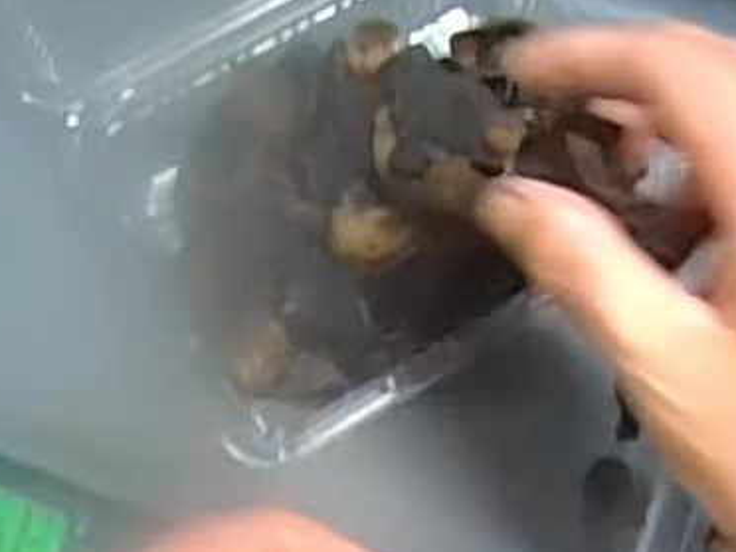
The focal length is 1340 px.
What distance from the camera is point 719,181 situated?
0.873 feet

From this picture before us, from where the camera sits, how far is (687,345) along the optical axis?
0.271m

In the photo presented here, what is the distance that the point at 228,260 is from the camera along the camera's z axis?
16.08 inches

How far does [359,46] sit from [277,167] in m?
0.053

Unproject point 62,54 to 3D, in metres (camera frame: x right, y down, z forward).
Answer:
(-0.106, -0.076, 0.457)

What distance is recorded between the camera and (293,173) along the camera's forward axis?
41.4 centimetres

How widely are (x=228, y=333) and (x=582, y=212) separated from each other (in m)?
0.150

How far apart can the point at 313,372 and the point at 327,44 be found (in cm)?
10.6

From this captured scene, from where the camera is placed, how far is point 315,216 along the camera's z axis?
0.413m

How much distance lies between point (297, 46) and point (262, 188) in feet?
0.159

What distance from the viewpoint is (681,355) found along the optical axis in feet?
0.890

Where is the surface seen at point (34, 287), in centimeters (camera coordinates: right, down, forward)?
(-11.3, 0.4, 45.0)

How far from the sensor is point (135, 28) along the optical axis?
1.529ft

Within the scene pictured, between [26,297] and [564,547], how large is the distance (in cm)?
19.3

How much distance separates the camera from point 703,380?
0.269 meters

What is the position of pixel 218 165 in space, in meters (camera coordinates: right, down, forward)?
(-0.047, -0.035, 0.415)

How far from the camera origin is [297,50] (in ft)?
1.388
